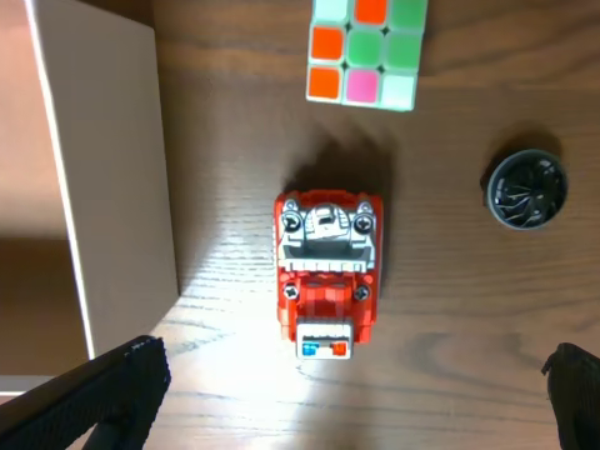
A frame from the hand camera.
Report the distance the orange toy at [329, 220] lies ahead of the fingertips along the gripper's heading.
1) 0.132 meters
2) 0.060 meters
1) 0.132 meters
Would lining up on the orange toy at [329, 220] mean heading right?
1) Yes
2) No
2) No
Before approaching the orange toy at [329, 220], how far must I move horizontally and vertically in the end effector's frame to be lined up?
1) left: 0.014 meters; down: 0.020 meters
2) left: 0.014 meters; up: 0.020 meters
1) left: 0.014 meters; down: 0.020 meters
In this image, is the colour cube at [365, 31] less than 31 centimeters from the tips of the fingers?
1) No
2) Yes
2) Yes
